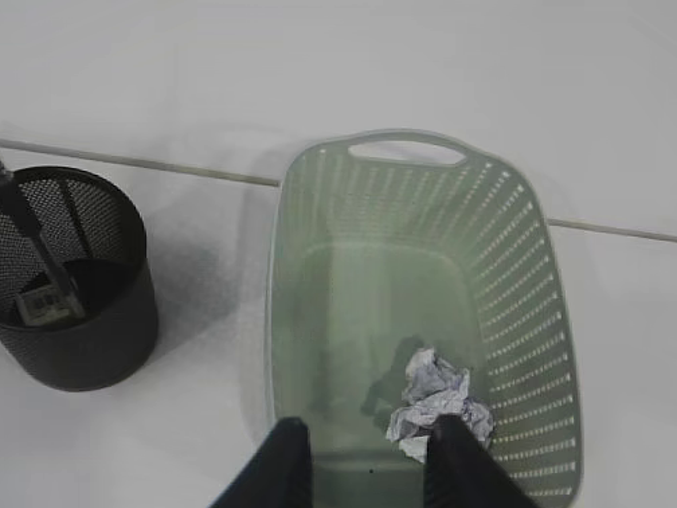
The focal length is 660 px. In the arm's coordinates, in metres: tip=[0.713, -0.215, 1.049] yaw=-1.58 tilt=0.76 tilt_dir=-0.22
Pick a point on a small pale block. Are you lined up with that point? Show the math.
Small pale block: at (43, 307)
Going straight down, the gripper lands at: (265, 486)
Gap right in the picture ≈ -0.125 m
Gap up in the picture ≈ 0.097 m
Picture right, in the arm's axes = (cos(yaw), sin(yaw)) = (cos(-1.58), sin(-1.58)) = (-0.009, -1.000)
Picture up, in the arm's axes = (-sin(yaw), cos(yaw)) = (1.000, -0.009)
Move = gap right × picture right + gap up × picture up = -0.125 × (-0.009, -1.000) + 0.097 × (1.000, -0.009) = (0.098, 0.124) m
New position = tip + move = (0.713, -0.215) + (0.098, 0.124) = (0.811, -0.091) m
Length of the move = √(0.098² + 0.124²) = 0.158 m
Lined up (within 0.02 m)? 0.158 ≥ 0.02, so no
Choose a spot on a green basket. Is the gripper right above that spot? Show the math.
Green basket: at (531, 337)
Going straight down, the gripper lands at: (265, 486)
Gap right in the picture ≈ 0.145 m
Gap up in the picture ≈ 0.078 m
Picture right, in the arm's axes = (cos(yaw), sin(yaw)) = (cos(-1.58), sin(-1.58)) = (-0.009, -1.000)
Picture up, in the arm's axes = (-sin(yaw), cos(yaw)) = (1.000, -0.009)
Move = gap right × picture right + gap up × picture up = 0.145 × (-0.009, -1.000) + 0.078 × (1.000, -0.009) = (0.077, -0.146) m
New position = tip + move = (0.713, -0.215) + (0.077, -0.146) = (0.790, -0.361) m
Length of the move = √(0.077² + (-0.146)²) = 0.165 m
Lined up (within 0.02 m)? 0.165 ≥ 0.02, so no
